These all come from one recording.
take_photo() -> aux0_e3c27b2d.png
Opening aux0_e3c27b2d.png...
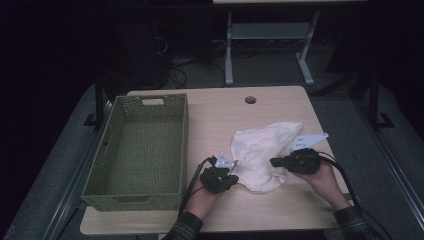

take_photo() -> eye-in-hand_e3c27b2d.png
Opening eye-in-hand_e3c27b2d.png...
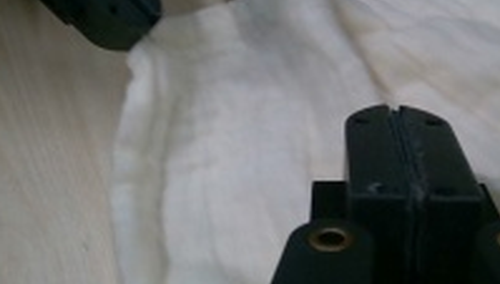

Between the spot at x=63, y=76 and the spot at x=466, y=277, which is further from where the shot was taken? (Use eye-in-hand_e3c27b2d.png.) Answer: The spot at x=63, y=76.
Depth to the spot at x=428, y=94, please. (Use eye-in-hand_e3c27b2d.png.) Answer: 0.184 meters.
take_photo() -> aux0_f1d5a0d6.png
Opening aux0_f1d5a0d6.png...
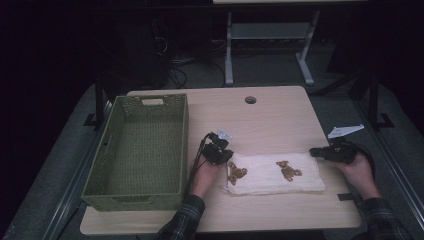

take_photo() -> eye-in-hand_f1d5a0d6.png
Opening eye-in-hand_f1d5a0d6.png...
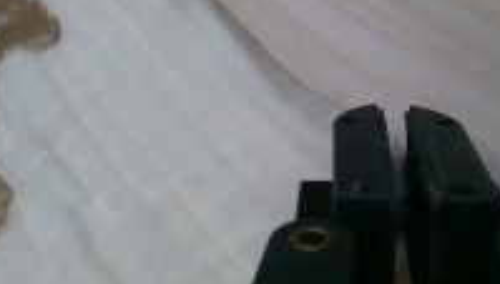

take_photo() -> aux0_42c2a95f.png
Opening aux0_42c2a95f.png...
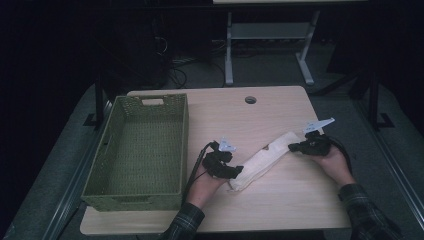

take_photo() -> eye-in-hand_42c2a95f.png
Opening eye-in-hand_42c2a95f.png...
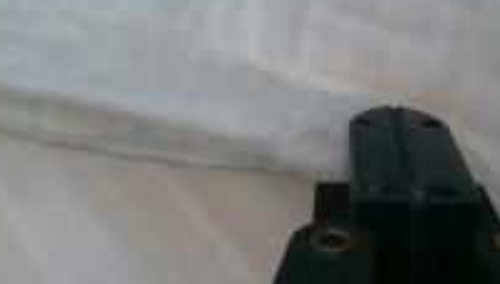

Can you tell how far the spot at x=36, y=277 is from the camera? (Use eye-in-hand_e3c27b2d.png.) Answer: 0.186 meters.
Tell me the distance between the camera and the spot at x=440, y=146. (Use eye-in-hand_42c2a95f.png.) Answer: 0.083 meters.
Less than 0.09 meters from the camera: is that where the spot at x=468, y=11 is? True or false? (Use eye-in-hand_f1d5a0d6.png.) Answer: False.
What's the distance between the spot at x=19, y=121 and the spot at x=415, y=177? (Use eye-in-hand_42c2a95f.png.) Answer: 0.088 meters.
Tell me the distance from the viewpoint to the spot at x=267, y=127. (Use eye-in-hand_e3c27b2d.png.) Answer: 0.194 meters.
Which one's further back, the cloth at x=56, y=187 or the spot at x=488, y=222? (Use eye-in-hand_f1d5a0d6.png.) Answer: The cloth at x=56, y=187.
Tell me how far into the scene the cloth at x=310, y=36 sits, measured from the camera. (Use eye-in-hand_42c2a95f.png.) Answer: 0.114 meters.
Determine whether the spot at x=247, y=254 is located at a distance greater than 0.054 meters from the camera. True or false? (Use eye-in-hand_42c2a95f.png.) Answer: True.
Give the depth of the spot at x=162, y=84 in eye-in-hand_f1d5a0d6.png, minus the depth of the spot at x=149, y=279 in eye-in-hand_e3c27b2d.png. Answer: -0.033 meters.
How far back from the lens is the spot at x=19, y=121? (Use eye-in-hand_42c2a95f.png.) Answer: 0.125 meters.
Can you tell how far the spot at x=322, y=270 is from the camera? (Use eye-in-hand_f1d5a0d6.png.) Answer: 0.064 meters.
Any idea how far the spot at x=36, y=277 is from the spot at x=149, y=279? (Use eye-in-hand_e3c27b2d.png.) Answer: 0.038 meters.
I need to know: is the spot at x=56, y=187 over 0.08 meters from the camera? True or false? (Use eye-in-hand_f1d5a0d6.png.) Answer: True.
